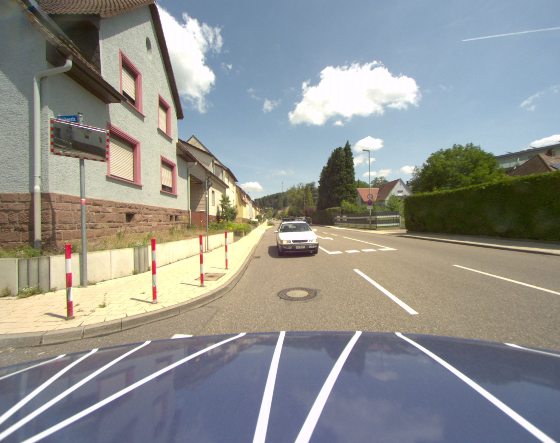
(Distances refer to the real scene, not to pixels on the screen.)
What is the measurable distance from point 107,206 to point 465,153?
61533 mm

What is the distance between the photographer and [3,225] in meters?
5.10

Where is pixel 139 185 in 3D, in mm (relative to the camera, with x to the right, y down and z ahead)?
(-5545, -1414, 8925)

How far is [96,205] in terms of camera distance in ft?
21.8

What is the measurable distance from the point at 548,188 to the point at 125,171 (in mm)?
15829

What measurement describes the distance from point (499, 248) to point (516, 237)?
1603 mm

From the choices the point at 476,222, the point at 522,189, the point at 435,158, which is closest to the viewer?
the point at 522,189

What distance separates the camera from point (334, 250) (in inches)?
430

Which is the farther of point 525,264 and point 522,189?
point 522,189

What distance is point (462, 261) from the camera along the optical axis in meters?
7.30

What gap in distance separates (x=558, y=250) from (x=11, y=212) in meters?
16.0

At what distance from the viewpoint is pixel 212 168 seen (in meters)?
20.1

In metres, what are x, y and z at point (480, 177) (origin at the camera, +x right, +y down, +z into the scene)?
(40.05, -8.78, 44.16)

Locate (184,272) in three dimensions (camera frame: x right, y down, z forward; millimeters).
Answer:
(-2856, 1510, 6787)

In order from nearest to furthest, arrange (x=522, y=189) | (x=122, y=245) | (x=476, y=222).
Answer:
(x=122, y=245) < (x=522, y=189) < (x=476, y=222)

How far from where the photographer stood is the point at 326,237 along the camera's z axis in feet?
58.9

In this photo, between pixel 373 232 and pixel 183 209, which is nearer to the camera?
pixel 183 209

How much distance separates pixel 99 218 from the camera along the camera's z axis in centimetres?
677

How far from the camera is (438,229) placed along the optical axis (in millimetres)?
13598

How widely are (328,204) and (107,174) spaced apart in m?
36.8

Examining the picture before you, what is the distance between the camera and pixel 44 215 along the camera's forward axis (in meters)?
5.14

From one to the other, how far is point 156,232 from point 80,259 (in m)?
4.91

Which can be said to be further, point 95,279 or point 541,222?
point 541,222
